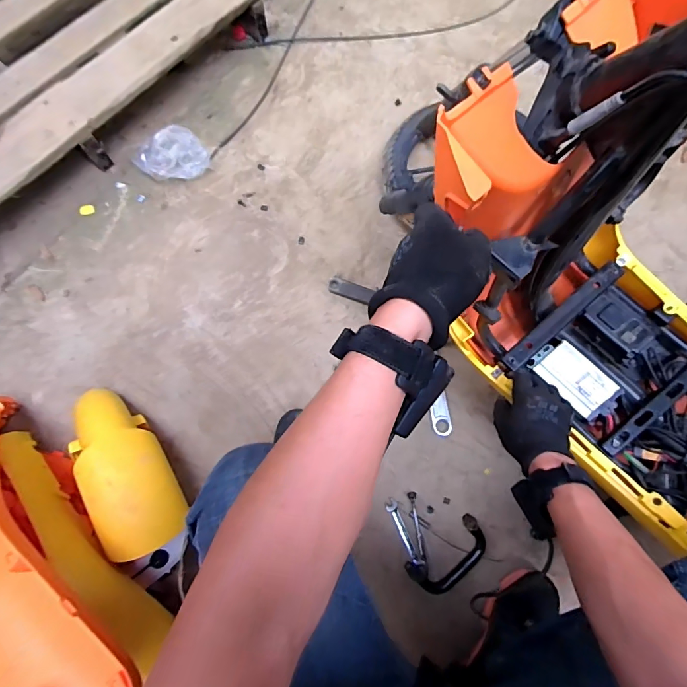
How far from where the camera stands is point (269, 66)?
1.037m

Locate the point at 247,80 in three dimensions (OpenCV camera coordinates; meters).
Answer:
(-0.245, -0.671, 1.021)

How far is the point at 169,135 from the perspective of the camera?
93.1cm

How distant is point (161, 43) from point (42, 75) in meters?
0.271

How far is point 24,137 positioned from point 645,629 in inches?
48.37

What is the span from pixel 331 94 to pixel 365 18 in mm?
278

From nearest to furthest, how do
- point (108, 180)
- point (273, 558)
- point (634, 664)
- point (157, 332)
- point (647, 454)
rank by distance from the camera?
point (273, 558) < point (634, 664) < point (647, 454) < point (157, 332) < point (108, 180)

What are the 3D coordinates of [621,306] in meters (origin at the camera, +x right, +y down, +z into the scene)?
(0.423, -0.056, 0.609)

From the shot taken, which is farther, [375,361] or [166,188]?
[166,188]

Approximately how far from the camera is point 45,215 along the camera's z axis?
90.8cm

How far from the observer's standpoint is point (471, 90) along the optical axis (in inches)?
13.34

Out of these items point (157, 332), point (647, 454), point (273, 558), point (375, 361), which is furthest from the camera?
point (157, 332)

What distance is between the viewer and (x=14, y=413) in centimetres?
79.2

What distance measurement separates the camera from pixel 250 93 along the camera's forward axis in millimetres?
1007

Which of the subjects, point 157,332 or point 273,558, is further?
point 157,332

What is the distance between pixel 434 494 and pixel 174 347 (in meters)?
0.597

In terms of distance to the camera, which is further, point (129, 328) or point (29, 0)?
point (29, 0)

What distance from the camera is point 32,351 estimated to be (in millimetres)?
834

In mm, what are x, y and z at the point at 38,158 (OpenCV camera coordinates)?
(-640, -389, 841)

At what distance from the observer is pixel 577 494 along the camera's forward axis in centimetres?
42.5

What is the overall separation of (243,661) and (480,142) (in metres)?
0.409

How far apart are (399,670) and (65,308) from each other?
896 millimetres

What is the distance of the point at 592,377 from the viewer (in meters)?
0.583
